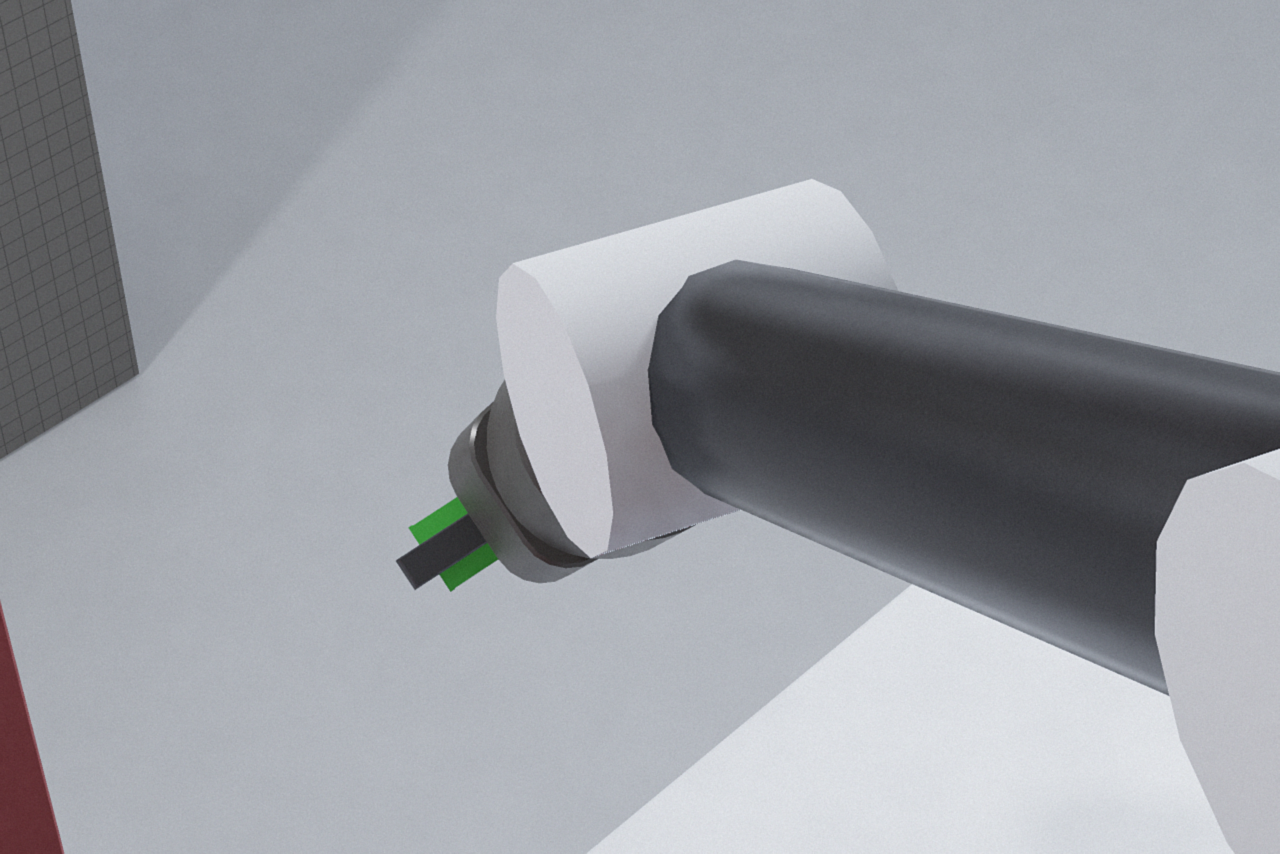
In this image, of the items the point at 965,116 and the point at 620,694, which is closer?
the point at 620,694

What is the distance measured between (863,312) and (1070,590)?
0.363 ft

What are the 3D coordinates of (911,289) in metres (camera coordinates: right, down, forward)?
(0.239, -0.121, 2.298)

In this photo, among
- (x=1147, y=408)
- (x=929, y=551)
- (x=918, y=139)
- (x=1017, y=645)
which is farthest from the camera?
(x=918, y=139)

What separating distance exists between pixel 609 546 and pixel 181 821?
1.35m

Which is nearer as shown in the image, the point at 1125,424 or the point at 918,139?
the point at 1125,424

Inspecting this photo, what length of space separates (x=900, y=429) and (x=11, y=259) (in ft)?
5.48

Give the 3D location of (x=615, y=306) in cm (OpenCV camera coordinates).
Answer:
(-0.5, -2.7, 57.6)

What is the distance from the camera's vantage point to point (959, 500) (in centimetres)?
44.0

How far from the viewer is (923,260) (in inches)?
91.59

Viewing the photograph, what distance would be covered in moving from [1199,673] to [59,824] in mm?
1617

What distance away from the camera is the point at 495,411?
2.316 ft

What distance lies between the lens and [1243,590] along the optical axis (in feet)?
1.11

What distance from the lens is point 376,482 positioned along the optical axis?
212.6cm

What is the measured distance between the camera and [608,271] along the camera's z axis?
0.58 meters

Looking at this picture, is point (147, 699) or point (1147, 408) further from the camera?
point (147, 699)

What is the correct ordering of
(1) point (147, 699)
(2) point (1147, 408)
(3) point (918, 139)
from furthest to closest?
(3) point (918, 139) → (1) point (147, 699) → (2) point (1147, 408)

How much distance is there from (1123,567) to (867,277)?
0.20m

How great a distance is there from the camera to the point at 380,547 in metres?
2.07

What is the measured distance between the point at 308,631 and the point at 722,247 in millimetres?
1459

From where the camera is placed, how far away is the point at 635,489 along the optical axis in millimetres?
577

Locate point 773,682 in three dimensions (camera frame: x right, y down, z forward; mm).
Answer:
(101, 193, 1971)

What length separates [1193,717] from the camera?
0.36 m
